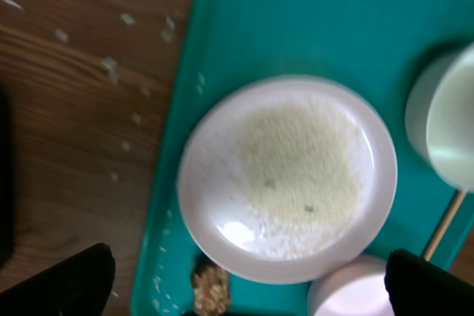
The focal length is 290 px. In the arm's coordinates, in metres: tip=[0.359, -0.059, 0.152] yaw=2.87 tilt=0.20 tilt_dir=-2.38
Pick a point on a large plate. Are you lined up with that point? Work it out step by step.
Large plate: pixel (290, 179)
Going straight down, the gripper lands at: (231, 148)
Gap right in the picture ≈ 0.049 m
Gap up in the picture ≈ -0.028 m
Picture right, in the arm's axes = (cos(yaw), sin(yaw)) = (cos(2.87), sin(2.87)) = (-0.963, 0.268)
Picture up, in the arm's axes = (-sin(yaw), cos(yaw)) = (-0.268, -0.963)
Move = gap right × picture right + gap up × picture up = 0.049 × (-0.963, 0.268) + (-0.028) × (-0.268, -0.963) = (-0.040, 0.040) m
New position = tip + move = (0.359, -0.059) + (-0.040, 0.040) = (0.319, -0.019) m
Distance to move = √((-0.040)² + 0.040²) = 0.057 m
Lined up (within 0.02 m)? 0.057 ≥ 0.02, so no
